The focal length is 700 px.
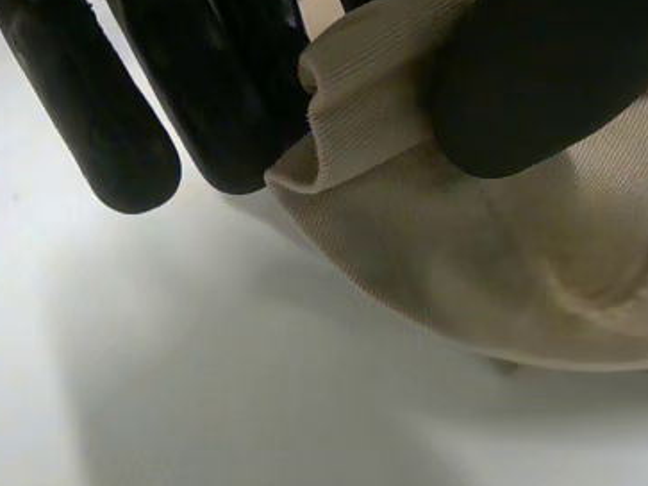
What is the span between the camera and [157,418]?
0.548ft

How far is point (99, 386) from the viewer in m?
0.18

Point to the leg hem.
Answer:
(422, 211)

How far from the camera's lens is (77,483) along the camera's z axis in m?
0.16

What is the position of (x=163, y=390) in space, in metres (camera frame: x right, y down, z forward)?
(-0.039, 0.036, 0.174)

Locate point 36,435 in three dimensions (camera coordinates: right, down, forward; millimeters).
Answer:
(-70, 47, 173)

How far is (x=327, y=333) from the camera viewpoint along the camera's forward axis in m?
0.17

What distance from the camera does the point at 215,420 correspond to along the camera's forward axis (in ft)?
0.53

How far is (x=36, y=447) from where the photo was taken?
170 millimetres

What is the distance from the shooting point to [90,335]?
0.20m

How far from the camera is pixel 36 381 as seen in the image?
18.9 cm
